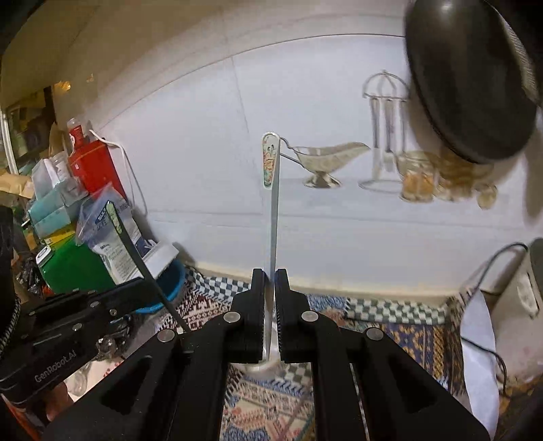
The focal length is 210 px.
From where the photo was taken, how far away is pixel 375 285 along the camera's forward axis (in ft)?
1.163

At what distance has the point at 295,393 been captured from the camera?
10.07 inches

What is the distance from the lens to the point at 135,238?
43.2 centimetres

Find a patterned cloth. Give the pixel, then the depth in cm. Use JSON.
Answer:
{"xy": [390, 326], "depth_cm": 31.3}

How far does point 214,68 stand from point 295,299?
307 mm

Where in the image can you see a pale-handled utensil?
[272,204]

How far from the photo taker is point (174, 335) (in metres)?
0.065

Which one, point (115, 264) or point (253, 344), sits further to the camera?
point (115, 264)

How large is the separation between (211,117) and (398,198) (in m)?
0.300

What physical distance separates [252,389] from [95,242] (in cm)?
41.2

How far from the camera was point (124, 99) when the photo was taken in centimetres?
30.9

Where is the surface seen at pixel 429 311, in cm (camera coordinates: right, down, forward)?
(32.7, 17.4, 29.6)

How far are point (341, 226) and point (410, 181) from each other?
129 millimetres

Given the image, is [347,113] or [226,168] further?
[226,168]

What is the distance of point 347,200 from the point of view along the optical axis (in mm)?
286

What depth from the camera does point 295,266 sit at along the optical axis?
1.314ft

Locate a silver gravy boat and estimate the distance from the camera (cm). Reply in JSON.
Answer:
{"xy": [326, 163], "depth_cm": 26.6}

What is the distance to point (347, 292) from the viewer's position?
1.227 feet

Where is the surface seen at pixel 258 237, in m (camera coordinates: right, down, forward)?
(-0.014, 0.026, 0.393)

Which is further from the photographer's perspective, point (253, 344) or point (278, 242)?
point (278, 242)
